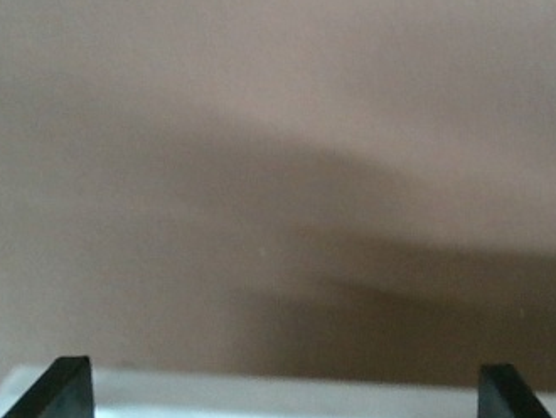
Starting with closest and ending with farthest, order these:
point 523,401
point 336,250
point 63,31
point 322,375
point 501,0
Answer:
point 523,401 < point 501,0 < point 63,31 < point 336,250 < point 322,375

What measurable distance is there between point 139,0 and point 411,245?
119mm

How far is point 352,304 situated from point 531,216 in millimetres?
70

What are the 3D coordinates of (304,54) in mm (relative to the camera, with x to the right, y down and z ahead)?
(8, -47, 198)

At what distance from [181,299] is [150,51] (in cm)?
9.3

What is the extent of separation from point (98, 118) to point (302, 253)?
8.2 centimetres

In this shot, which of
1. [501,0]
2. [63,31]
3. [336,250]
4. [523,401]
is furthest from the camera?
[336,250]

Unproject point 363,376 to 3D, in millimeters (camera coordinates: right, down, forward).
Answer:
(33, 64, 254)

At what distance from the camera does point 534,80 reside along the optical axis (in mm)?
191

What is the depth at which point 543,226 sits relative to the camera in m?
0.214

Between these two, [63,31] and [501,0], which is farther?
[63,31]

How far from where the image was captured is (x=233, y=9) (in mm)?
194

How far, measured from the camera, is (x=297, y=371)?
0.257m

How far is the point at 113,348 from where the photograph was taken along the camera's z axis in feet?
0.861

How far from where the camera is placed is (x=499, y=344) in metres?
0.240

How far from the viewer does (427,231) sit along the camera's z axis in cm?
22.1

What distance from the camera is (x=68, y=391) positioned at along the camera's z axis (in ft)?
0.470

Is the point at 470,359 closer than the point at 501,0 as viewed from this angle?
No

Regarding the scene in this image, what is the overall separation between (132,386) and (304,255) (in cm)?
7.1

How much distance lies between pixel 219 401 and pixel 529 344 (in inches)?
4.58

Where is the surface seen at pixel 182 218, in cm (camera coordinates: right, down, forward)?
(-3.2, 0.3, 23.1)

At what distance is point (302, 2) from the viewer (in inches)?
7.48
